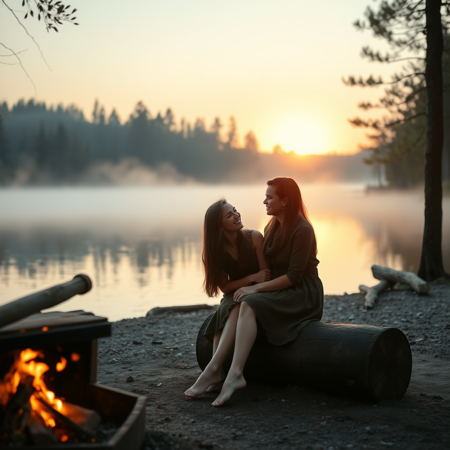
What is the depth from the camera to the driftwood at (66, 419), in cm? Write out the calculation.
Edges: (34, 398), (89, 437)
True size across the line of sight ≈ 38.6 cm
Size in the image = √((89 − 34)² + (437 − 398)²) = 67 px
Focal length ≈ 530 px
Distance = focal length × true size / size in the image = 530 × 38.6 / 67 = 305.3 cm
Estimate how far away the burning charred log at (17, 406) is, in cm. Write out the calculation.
Edges: (22, 378), (13, 444)
True size across the line of sight ≈ 36.5 cm
Size in the image = √((22 − 13)² + (444 − 378)²) = 67 px
Distance = focal length × true size / size in the image = 530 × 36.5 / 67 = 288.7 cm
